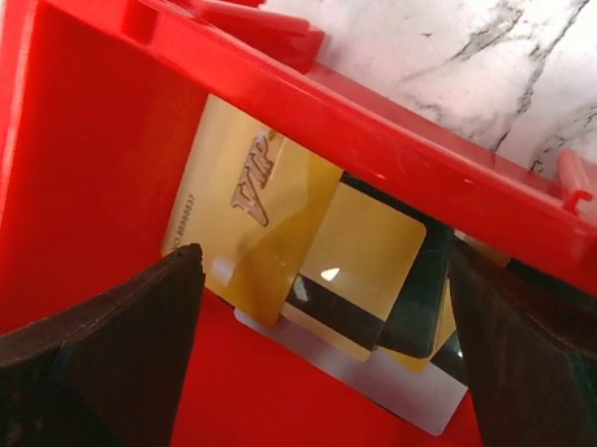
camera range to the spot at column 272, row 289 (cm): 17.9
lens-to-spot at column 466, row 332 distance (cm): 13.1
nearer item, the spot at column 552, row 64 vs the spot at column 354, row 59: spot at column 552, row 64
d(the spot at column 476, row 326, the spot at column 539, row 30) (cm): 8.2
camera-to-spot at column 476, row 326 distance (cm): 12.0
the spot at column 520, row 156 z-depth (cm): 14.3
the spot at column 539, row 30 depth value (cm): 13.1
